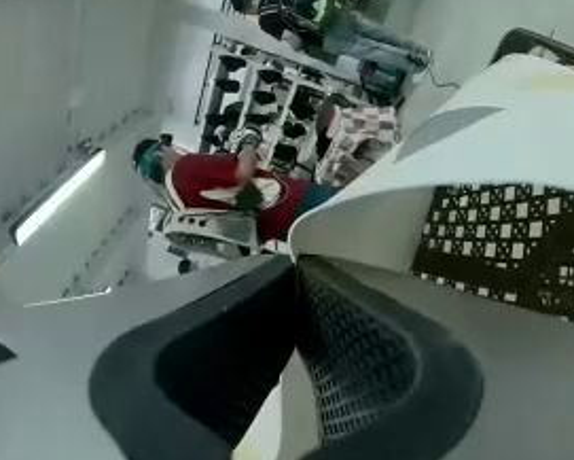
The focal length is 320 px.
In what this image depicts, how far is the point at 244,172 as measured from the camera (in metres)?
1.51

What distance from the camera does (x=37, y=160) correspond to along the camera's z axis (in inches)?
99.28

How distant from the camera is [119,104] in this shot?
3.52 meters

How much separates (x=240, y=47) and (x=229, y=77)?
56.8 cm

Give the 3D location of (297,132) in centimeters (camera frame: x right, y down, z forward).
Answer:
(12.1, -110.3, 358.1)

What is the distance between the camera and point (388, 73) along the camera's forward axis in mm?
2721

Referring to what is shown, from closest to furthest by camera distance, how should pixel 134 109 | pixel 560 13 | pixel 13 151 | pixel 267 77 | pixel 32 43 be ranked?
pixel 560 13
pixel 32 43
pixel 13 151
pixel 267 77
pixel 134 109

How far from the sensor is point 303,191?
63.16 inches

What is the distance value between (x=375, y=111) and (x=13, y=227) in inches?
109.10

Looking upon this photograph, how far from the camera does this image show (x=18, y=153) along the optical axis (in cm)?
222.8

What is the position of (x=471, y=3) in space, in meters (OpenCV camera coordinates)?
(1.376, -1.523, 1.694)

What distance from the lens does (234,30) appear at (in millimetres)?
3145

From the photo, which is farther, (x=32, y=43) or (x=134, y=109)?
(x=134, y=109)

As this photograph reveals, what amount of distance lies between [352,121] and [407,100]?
1.18 metres

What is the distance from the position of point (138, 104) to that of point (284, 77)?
90.99 inches

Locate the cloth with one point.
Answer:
(505,130)

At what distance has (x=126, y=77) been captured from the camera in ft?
10.84
